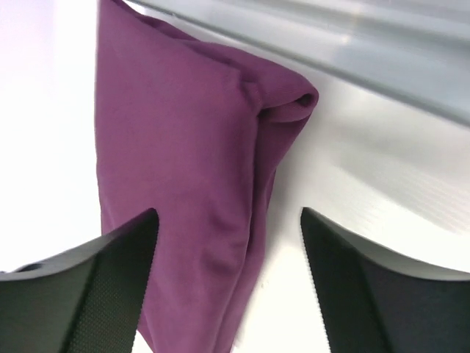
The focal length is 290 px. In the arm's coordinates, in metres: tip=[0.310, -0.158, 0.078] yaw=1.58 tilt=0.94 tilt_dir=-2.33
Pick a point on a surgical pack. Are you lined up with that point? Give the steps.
Surgical pack: pixel (183, 184)
Where the gripper would land if it went straight down: (296, 186)
Offset right in the picture ≈ -0.054 m
Offset up in the picture ≈ 0.003 m
Picture right, in the arm's axes = (cos(yaw), sin(yaw)) = (cos(1.58), sin(1.58)) = (-0.009, 1.000)
Picture up, in the arm's axes = (-sin(yaw), cos(yaw)) = (-1.000, -0.009)
Move = offset right · picture right + offset up · picture up = -0.054 · (-0.009, 1.000) + 0.003 · (-1.000, -0.009) = (-0.003, -0.054) m
Target = tip + move = (0.310, -0.158) + (-0.003, -0.054) = (0.307, -0.212) m
Length of the move = √((-0.003)² + (-0.054)²) = 0.054 m
Lined up (within 0.02 m)? 0.054 ≥ 0.02, so no
